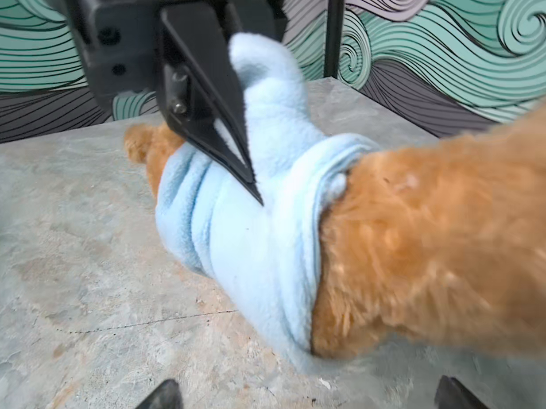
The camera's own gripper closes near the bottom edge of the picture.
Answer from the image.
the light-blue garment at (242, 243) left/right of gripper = left
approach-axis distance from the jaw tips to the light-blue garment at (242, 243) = 5 centimetres
